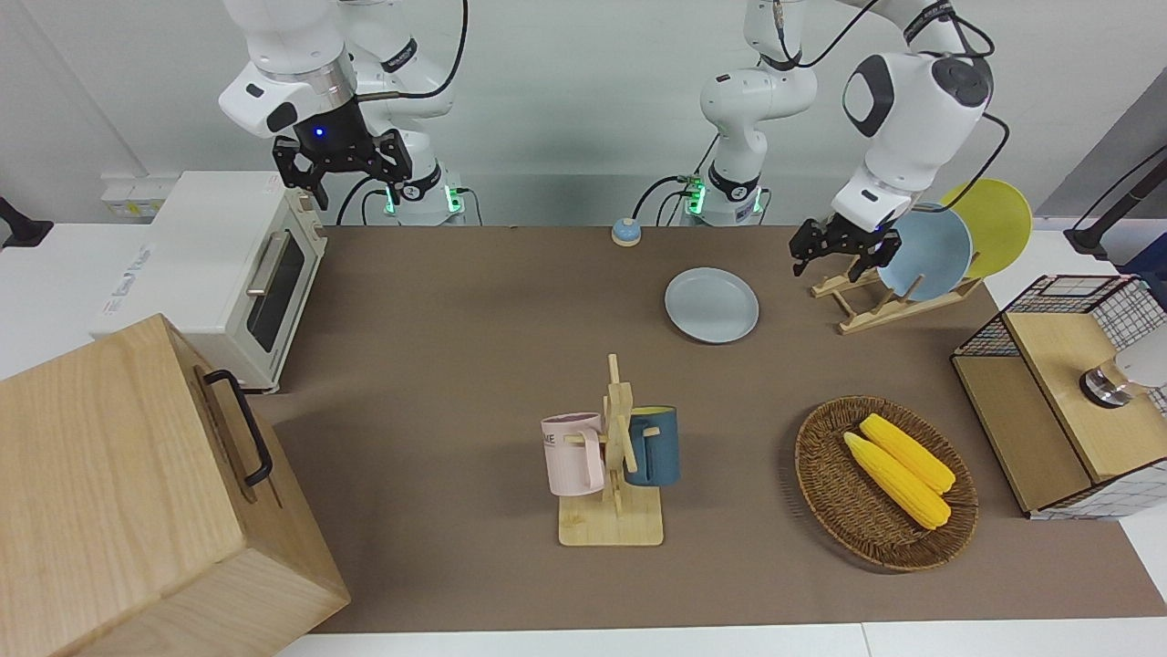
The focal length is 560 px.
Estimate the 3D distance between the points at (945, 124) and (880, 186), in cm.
10.2
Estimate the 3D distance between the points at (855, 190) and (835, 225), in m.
0.090
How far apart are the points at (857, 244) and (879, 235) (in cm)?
4.2
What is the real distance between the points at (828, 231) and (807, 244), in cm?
3.4
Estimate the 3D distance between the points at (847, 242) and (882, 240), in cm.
5.9
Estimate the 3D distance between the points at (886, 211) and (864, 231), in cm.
7.1
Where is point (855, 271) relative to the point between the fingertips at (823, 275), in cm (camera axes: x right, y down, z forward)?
4.5, -0.5, -1.4
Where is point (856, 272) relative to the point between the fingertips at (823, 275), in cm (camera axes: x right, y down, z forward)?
4.5, -0.3, -1.9
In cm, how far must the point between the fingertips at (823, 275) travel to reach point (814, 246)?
6.6
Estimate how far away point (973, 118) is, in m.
0.636
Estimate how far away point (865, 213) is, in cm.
71.5
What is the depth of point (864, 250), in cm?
84.0
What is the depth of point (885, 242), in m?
0.841
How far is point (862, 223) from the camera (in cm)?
72.0
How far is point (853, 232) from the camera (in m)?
0.790
